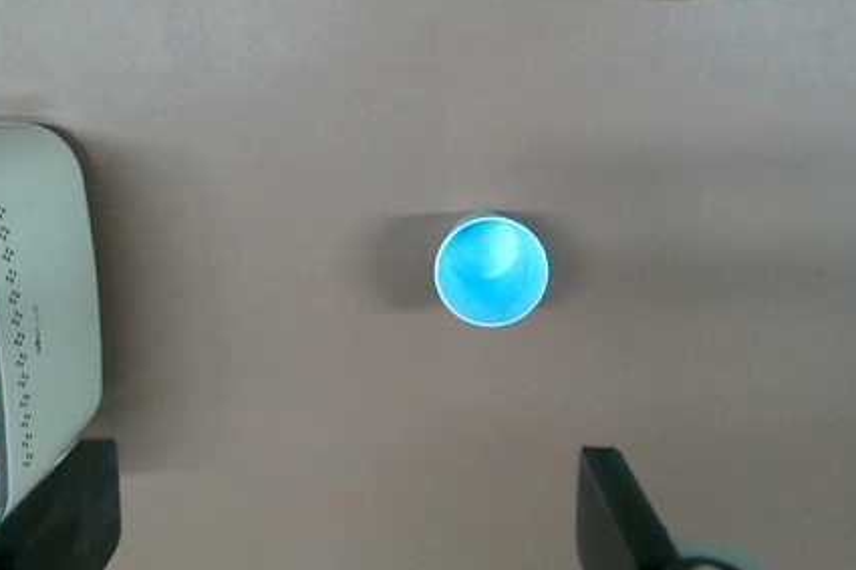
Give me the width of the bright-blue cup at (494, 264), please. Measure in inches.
about 3.3 inches
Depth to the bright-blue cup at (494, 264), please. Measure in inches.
about 23.8 inches
